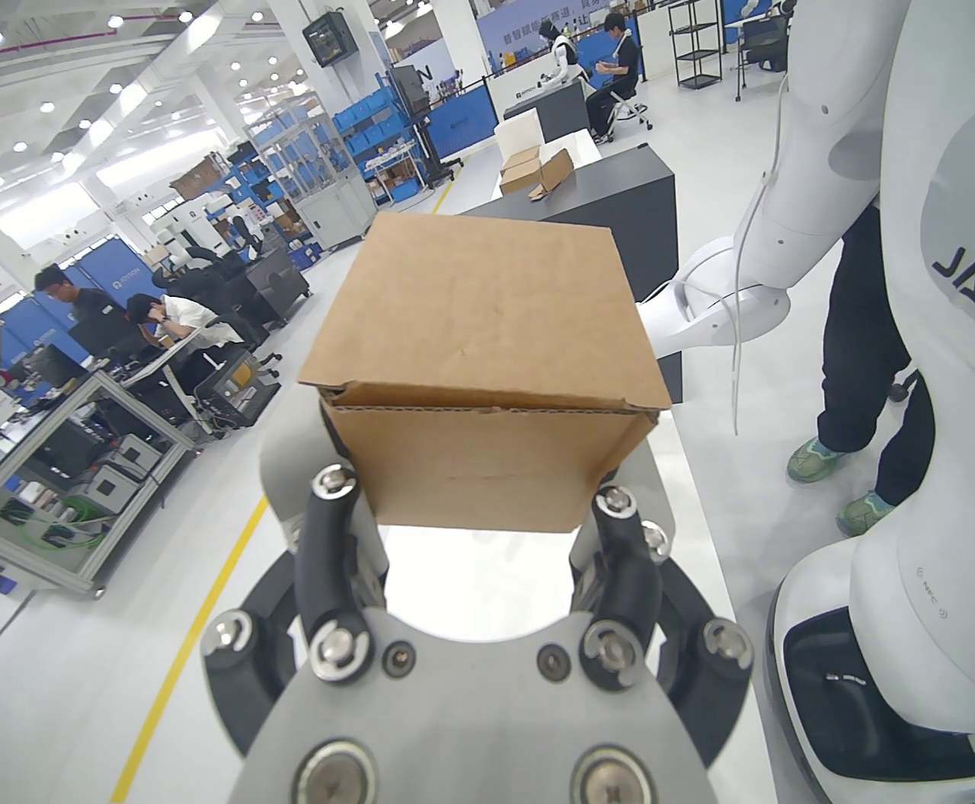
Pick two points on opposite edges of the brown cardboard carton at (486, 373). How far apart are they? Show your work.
Physical span ~ 8.2 cm
Edge pixels: (305, 363), (663, 383)
Span in the image = sqrt((663 - 305)**2 + (383 - 363)**2) = 359 px
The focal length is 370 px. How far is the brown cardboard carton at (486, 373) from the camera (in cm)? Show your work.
Depth = focal length * physical span / span in the image = 370 * 8.2 / 359 = 8.5 cm
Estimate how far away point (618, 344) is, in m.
0.090
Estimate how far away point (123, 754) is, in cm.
131.8
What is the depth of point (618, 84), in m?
3.918
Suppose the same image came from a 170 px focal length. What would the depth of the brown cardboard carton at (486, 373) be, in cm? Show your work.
Depth = focal length * physical span / span in the image = 170 * 8.2 / 359 = 3.9 cm
